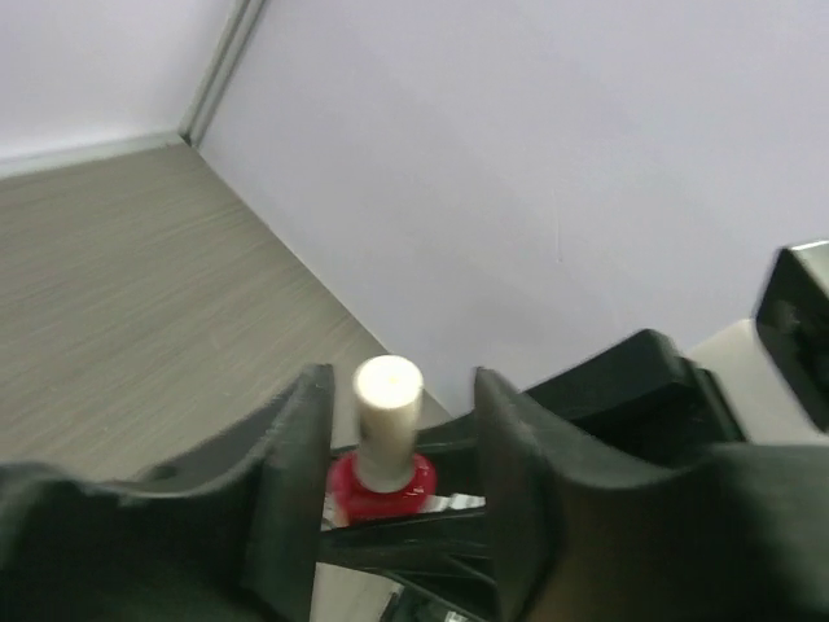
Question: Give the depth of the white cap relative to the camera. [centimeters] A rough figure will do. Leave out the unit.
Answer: 11

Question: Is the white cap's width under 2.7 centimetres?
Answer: Yes

